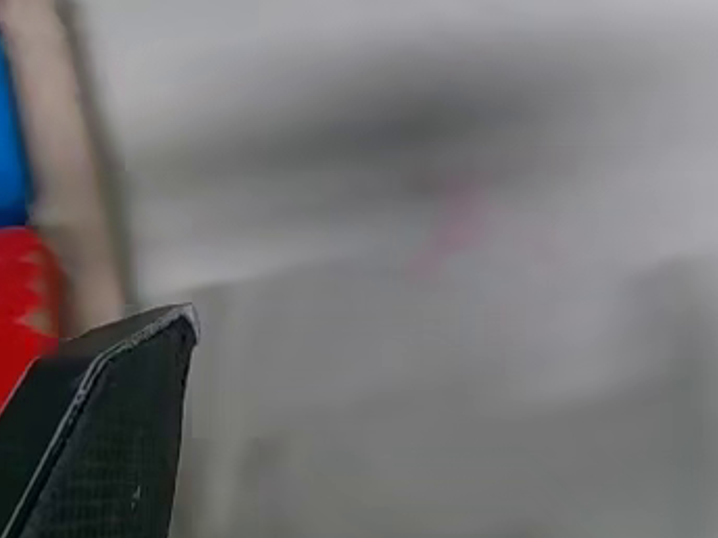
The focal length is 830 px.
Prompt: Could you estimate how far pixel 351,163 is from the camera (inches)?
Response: Its depth is about 5.5 in.

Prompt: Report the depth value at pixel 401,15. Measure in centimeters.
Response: Roughly 15.2 cm.

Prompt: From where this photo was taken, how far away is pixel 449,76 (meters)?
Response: Estimated at 0.149 m.

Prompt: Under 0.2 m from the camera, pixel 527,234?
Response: Yes.

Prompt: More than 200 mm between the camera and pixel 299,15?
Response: No.

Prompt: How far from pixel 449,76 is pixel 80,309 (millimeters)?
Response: That's roughly 76 mm.

